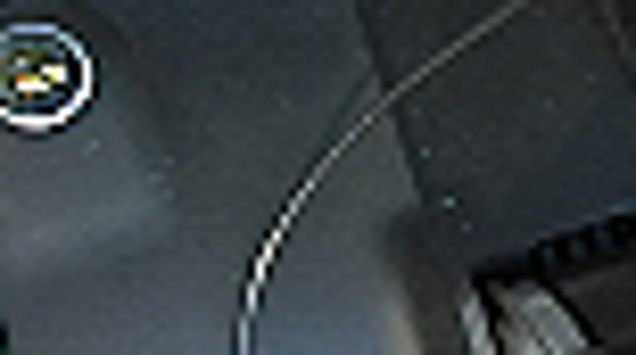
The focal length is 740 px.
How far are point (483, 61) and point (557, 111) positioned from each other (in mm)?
59

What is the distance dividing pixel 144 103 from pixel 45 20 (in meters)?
0.07

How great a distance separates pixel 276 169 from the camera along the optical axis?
41.9 centimetres

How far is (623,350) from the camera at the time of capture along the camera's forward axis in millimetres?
288

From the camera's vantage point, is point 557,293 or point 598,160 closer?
point 557,293

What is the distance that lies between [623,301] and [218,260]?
0.685 feet

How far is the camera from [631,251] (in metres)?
0.37

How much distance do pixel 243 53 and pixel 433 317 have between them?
18.3 cm

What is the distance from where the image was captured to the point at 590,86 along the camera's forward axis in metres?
0.48

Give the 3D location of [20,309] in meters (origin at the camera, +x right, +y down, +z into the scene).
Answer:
(-0.143, 0.065, 0.393)

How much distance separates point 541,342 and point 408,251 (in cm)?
10.5

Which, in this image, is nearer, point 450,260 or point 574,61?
point 450,260

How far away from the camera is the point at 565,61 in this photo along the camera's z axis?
0.48 m

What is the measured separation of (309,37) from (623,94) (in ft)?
0.71

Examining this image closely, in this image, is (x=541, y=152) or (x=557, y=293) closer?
(x=557, y=293)

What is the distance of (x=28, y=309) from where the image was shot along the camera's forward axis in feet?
1.29

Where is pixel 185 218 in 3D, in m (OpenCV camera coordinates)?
(-0.067, 0.022, 0.409)

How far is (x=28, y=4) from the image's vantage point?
42.5 cm

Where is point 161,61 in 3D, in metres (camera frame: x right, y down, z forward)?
(-0.083, -0.063, 0.427)

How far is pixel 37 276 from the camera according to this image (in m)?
0.40

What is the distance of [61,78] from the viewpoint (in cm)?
40.7
